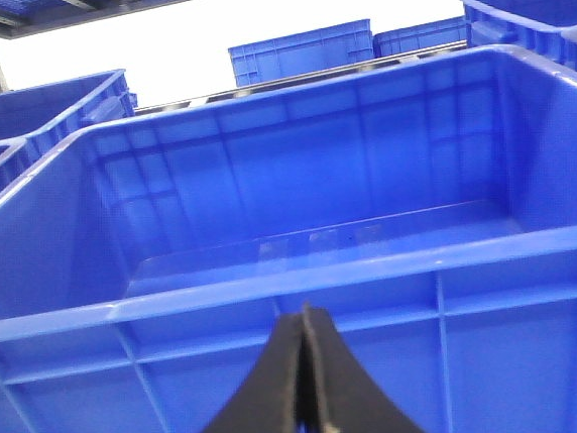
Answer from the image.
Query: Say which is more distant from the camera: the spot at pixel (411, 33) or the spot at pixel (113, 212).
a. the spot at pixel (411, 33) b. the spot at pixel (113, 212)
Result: a.
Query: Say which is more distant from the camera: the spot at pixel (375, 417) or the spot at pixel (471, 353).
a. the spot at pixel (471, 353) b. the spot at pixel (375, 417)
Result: a.
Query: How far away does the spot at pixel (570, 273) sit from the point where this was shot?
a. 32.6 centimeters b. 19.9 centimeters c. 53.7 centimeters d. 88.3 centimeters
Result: b.
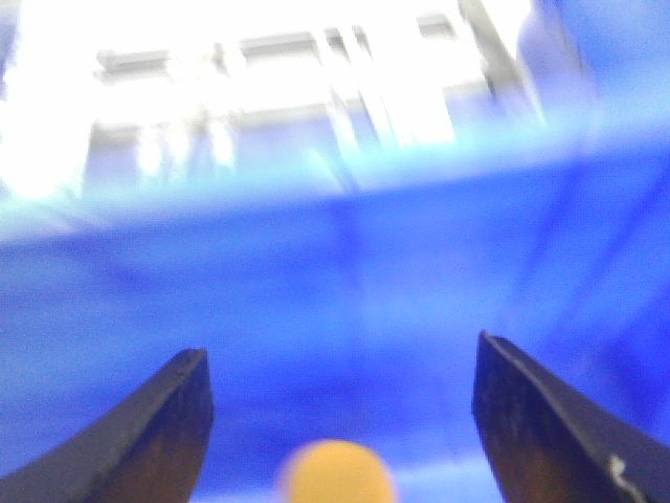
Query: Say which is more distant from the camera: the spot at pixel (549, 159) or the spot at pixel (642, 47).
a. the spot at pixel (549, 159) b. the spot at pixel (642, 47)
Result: b.
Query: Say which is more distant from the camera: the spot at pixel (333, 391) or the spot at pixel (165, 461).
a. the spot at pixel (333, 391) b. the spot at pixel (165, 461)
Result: a.
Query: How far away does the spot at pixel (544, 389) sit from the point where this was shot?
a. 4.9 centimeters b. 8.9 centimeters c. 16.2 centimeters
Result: b.
